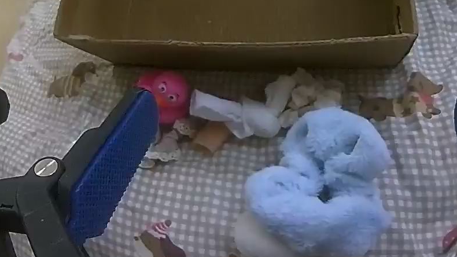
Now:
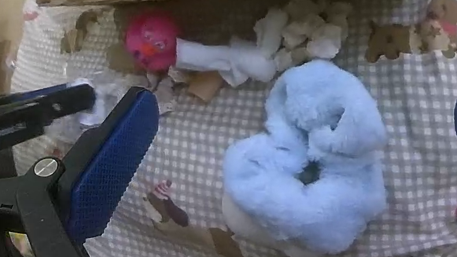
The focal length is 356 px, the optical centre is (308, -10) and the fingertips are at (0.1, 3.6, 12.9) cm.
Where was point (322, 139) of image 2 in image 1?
[340, 161]
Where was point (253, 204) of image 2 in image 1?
[280, 214]
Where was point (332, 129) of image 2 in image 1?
[347, 154]
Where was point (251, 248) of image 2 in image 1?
out of view
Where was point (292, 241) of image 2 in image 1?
[315, 248]
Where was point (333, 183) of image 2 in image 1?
[350, 197]
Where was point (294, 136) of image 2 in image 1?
[311, 165]
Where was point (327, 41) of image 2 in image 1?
[331, 101]
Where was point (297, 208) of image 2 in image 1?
[324, 212]
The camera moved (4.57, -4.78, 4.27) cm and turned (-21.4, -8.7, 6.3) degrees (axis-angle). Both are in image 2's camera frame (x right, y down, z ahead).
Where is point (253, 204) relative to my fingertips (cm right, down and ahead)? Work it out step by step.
Match in image 1: (280, 214)
Lens distortion: large, but it has little effect on this depth
Corrected for the turn = (280, 214) rotated by (21.4, 8.7, -6.3) degrees = (349, 57)
Parallax in y = 57 - 204 = -147 px
Pixels from centre = 57 - (-10) = 67 px
Depth = (focal length × move down - pixels from centre × move ahead) / parallax = (356 × (-4.78) - 67 × 4.27) / (-147) = (-1701.68 - 286.09) / (-147) = -1987.77 / (-147) = 13.5 cm
Right of the camera ≈ -2.4 cm
Down from the camera ≈ 9.4 cm
From the fingertips = (right, down, depth) - fingertips = (-2.4, 9.4, 13.5) - (0.1, 3.6, 12.9) = (-2.5, 5.8, 0.6) cm
Would the fingertips close on that exact spot? no
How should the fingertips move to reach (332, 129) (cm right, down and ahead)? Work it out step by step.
Match in image 1: (347, 154)
Lens distortion: large, but it has little effect on this depth
Corrected for the turn = (347, 154) rotated by (21.4, 8.7, -6.3) degrees = (407, 6)
Parallax in y = 6 - 129 = -123 px
Pixels from centre = 6 - (-10) = 16 px
Depth = (focal length × move down - pixels from centre × move ahead) / parallax = (356 × (-4.78) - 16 × 4.27) / (-123) = (-1701.68 - 68.32) / (-123) = -1770 / (-123) = 14.4 cm
Right of the camera ≈ 1.0 cm
Down from the camera ≈ 6.0 cm
From the fingertips = (right, down, depth) - fingertips = (1.0, 6.0, 14.4) - (0.1, 3.6, 12.9) = (0.9, 2.4, 1.5) cm
Would the fingertips close on that exact spot? no
